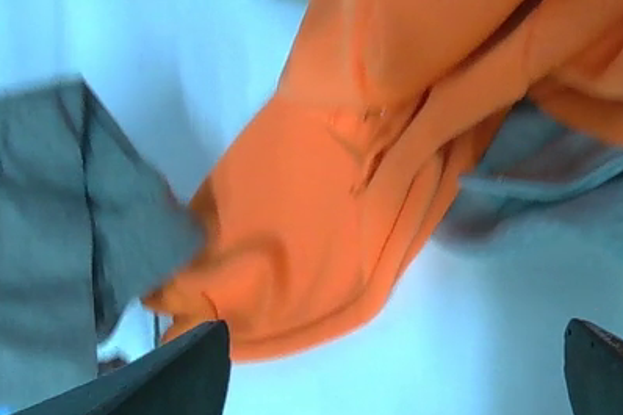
How far the fingers are from the orange garment at 518,57? (Unit: metres) Digits only. It may not be in the frame, in which case answer N/A. Answer: 0.146
